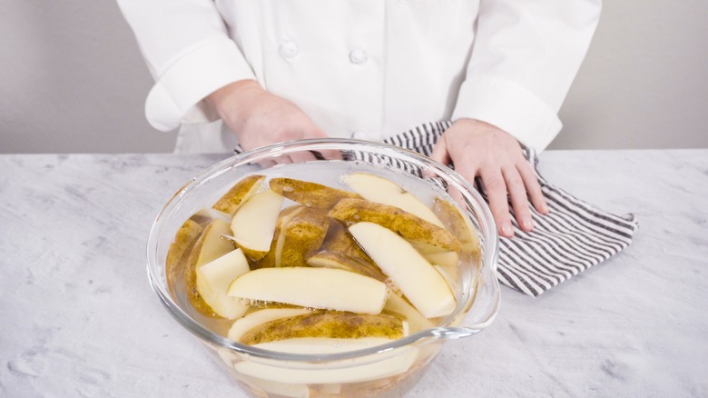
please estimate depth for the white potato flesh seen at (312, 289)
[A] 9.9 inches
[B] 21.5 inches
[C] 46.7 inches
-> B
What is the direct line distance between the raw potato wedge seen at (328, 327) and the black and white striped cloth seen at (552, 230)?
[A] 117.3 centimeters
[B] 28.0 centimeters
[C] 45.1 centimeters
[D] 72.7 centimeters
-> B
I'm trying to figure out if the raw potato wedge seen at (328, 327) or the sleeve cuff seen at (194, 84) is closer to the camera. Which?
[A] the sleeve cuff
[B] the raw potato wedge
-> B
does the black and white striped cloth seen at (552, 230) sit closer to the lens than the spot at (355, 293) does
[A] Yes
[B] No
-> B
